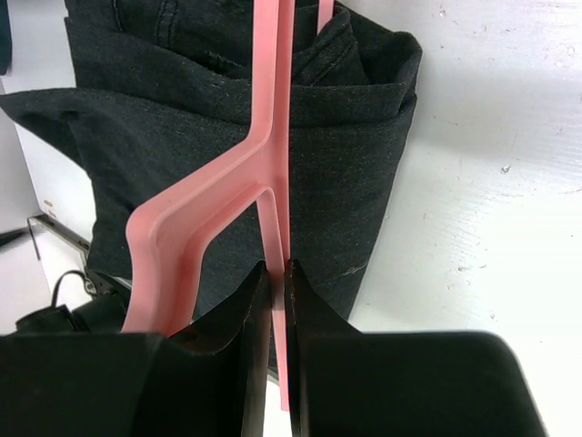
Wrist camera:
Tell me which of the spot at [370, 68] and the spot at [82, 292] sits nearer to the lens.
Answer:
The spot at [370, 68] sits closer.
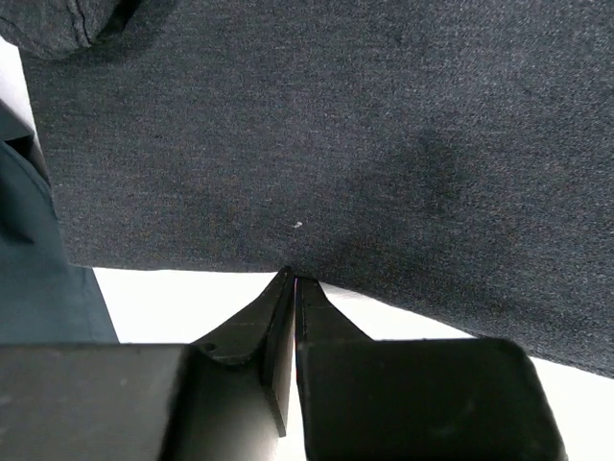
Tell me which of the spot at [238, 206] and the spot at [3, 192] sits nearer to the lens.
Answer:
The spot at [238, 206] sits closer.
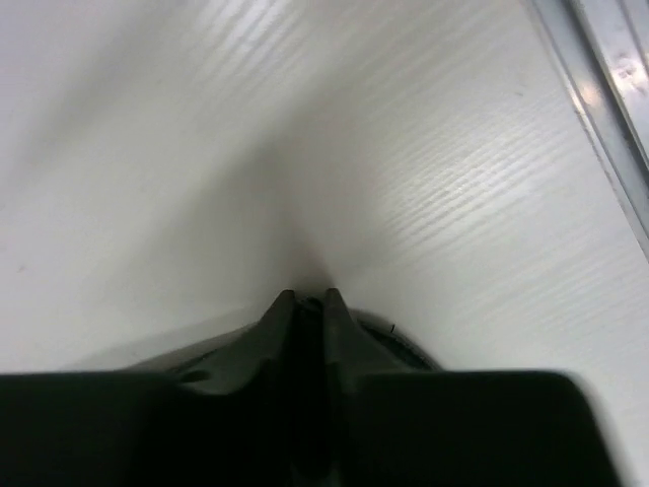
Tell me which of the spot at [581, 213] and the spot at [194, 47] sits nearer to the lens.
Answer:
The spot at [194, 47] sits closer.
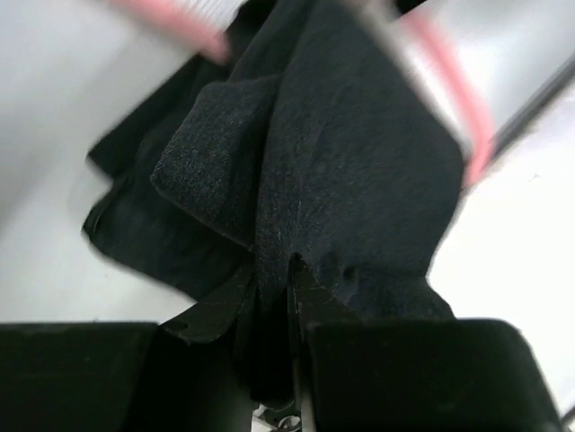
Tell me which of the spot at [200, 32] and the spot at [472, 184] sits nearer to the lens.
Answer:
The spot at [200, 32] sits closer.
